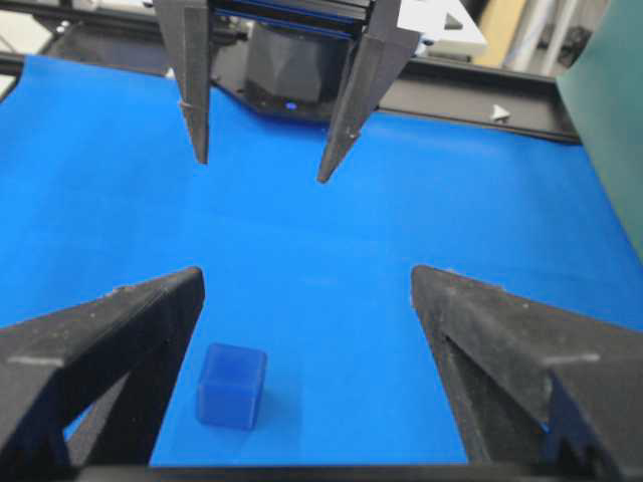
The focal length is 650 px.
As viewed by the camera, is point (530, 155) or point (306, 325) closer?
point (306, 325)

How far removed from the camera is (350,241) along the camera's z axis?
592 millimetres

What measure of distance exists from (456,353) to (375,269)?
44.0cm

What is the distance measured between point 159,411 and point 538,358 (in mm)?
74

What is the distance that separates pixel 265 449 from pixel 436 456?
117 millimetres

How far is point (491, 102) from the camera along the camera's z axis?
2.692 feet

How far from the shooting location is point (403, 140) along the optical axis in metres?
0.721

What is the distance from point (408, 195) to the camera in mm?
653

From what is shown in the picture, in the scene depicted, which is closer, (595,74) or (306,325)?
(306,325)

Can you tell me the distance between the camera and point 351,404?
0.465 m

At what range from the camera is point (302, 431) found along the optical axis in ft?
1.447

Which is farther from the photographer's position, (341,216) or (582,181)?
(582,181)

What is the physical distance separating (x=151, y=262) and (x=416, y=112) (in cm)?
37.9

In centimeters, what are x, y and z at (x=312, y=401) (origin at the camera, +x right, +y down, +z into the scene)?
(-0.3, 10.7, 46.1)

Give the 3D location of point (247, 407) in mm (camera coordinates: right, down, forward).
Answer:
(-44, 100, 413)

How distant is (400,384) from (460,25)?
782 mm

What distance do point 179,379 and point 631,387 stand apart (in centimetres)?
40.3

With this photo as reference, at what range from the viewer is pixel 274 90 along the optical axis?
28.44 inches

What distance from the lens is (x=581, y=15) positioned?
7.414ft

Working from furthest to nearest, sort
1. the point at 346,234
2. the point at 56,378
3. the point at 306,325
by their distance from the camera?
the point at 346,234, the point at 306,325, the point at 56,378

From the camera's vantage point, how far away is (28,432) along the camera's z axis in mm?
78

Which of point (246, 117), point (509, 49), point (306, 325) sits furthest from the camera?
point (509, 49)

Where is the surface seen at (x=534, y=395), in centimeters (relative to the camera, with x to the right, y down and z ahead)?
(3.1, 2.1, 9.2)
